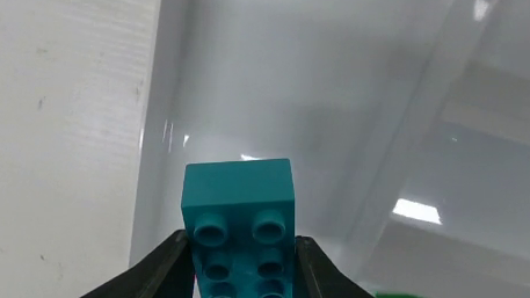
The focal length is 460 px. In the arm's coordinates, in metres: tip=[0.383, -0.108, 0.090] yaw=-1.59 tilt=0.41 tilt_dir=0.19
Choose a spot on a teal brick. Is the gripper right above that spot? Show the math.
Teal brick: at (240, 245)
Spot straight below the gripper: (239, 244)
Error right in the image: about 0.002 m
Error up in the image: about 0.007 m
Image right, in the arm's axes = (cos(yaw), sin(yaw)) = (cos(-1.59), sin(-1.59)) = (-0.019, -1.000)
Image up, in the arm's axes = (-sin(yaw), cos(yaw)) = (1.000, -0.019)
Move = error right * image right + error up * image up = 0.002 * (-0.019, -1.000) + 0.007 * (1.000, -0.019) = (0.007, -0.002) m
New position = tip + move = (0.383, -0.108) + (0.007, -0.002) = (0.390, -0.110) m
Distance to move = sqrt(0.007^2 + (-0.002)^2) = 0.007 m
Lined up (within 0.02 m)? 0.007 < 0.02, so yes
